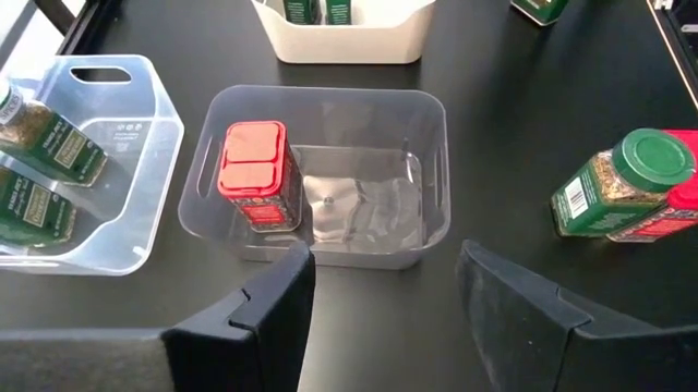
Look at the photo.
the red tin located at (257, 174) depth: 26.2 cm
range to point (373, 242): 32.1 cm
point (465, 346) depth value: 28.4 cm
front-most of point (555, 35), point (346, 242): point (346, 242)
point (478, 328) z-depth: 9.0 cm
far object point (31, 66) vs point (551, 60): point (551, 60)
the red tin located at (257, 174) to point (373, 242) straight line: 12.3 cm
